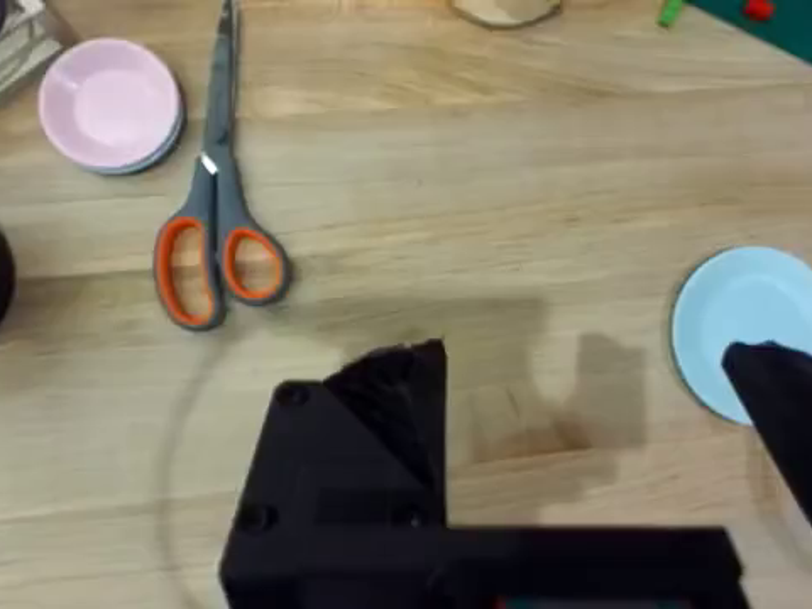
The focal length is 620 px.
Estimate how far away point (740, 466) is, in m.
0.39
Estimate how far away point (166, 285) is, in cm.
36.4
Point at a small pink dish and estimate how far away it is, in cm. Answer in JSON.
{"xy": [115, 104], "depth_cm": 37.5}
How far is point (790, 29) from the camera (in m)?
0.43
